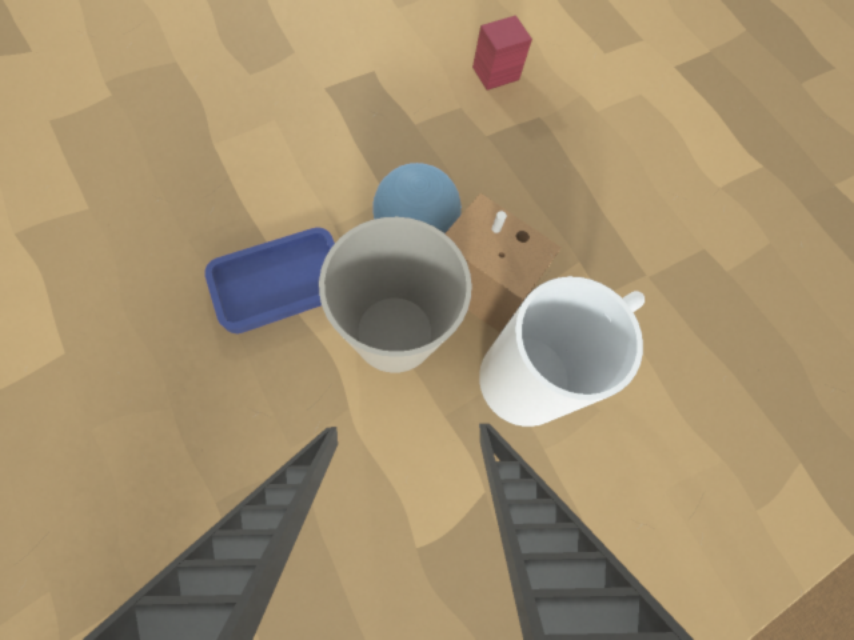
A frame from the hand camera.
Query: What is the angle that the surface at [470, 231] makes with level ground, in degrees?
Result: 0
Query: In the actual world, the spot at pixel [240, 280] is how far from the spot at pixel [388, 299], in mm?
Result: 114
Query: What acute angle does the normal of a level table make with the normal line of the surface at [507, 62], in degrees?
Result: 90
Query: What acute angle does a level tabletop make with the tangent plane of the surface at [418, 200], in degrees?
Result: 22
